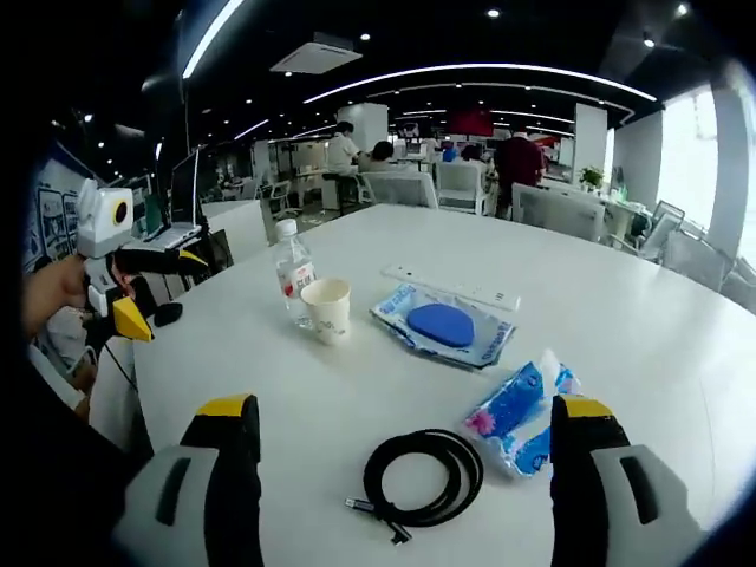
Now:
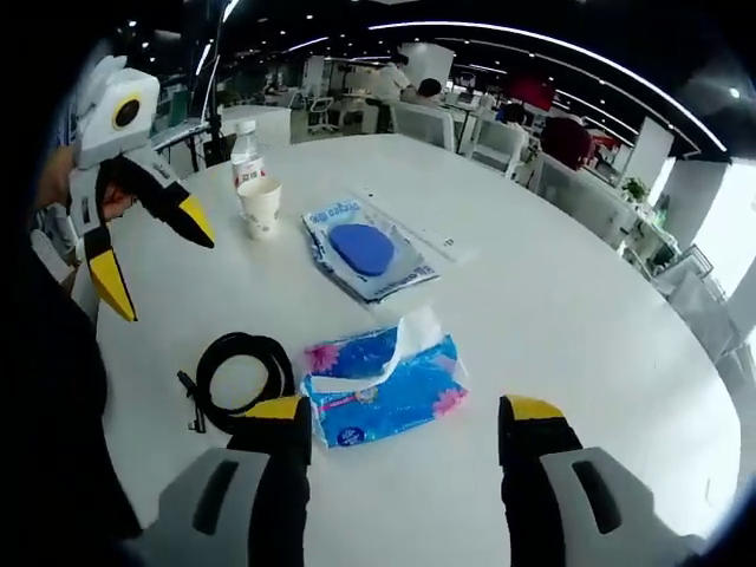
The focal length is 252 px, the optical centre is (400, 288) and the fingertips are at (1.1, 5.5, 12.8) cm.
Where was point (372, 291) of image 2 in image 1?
[479, 357]
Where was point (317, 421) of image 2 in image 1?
[512, 462]
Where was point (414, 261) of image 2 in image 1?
[490, 322]
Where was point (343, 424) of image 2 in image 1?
[532, 457]
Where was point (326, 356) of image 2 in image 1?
[485, 420]
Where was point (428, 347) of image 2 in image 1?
[558, 379]
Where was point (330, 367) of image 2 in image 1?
[493, 427]
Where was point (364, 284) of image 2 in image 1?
[468, 354]
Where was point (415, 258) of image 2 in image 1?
[488, 318]
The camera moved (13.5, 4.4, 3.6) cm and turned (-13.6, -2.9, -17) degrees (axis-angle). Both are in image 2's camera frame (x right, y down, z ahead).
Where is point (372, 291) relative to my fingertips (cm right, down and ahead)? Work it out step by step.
Same point in image 1: (479, 357)
Lens distortion: small
Corrected for the turn = (479, 357) rotated by (13.6, 2.9, 17) degrees = (475, 318)
Parallax in x = 475 - 372 = 103 px
Pixels from centre = 475 - 400 = 75 px
Depth = (focal length * move right - pixels from centre * move ahead) / parallax = (252 * 13.5 - 75 * 3.6) / 103 = (3402 - 270) / 103 = 3132 / 103 = 30.4 cm
Right of the camera = (x - centre x) * depth / focal length = (372 - 400) * 30.4 / 252 = -3.4 cm
Down from the camera = (y - centre y) * depth / focal length = (291 - 288) * 30.4 / 252 = 0.4 cm
From the fingertips = (right, down, depth) - fingertips = (-3.4, 0.4, 30.4) - (1.1, 5.5, 12.8) = (-4.5, -5.1, 17.6) cm
Between the fingers? no
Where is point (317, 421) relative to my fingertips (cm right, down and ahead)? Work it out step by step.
Same point in image 1: (512, 462)
Lens distortion: too large to triangulate
Depth: about 17.3 cm
Right of the camera: about -6.7 cm
Down from the camera: about 10.6 cm
From the fingertips = (right, down, depth) - fingertips = (-6.7, 10.6, 17.3) - (1.1, 5.5, 12.8) = (-7.8, 5.1, 4.5) cm
Between the fingers? no
